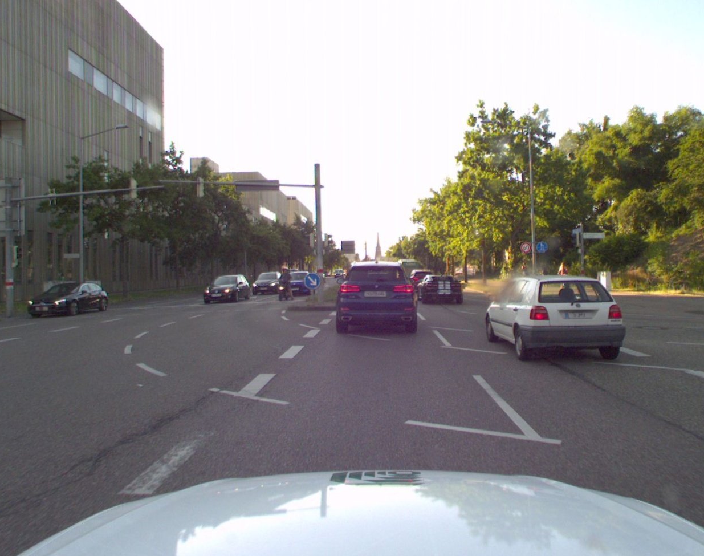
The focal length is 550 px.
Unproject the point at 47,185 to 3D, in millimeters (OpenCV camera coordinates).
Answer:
(-22006, -6675, 40561)

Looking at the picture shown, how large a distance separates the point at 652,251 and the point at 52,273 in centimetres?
4226

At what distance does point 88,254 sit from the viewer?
152ft

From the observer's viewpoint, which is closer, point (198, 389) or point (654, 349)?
point (198, 389)

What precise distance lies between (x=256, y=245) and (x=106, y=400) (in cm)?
6201

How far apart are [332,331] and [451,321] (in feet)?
14.5

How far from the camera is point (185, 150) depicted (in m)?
48.6

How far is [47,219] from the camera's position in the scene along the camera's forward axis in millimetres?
40407

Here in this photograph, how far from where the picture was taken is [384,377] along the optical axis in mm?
7927

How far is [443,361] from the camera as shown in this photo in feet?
30.7

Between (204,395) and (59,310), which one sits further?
(59,310)

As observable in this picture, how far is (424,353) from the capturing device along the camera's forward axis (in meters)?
10.2

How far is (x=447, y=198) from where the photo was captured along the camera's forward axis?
149 feet

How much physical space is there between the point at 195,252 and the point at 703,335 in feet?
155

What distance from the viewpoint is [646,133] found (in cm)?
4409

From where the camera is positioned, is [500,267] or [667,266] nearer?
[667,266]

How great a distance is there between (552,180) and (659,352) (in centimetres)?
2373

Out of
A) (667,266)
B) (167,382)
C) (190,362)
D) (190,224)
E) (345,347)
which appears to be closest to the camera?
(167,382)

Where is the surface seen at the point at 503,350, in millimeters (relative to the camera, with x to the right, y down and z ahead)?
(2825, 1330, 10255)

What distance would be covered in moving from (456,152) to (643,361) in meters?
29.5

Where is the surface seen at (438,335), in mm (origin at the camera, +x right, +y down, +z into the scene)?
(2027, 1304, 12760)

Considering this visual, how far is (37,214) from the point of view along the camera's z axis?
129ft

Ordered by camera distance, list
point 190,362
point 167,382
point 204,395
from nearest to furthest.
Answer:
point 204,395 < point 167,382 < point 190,362
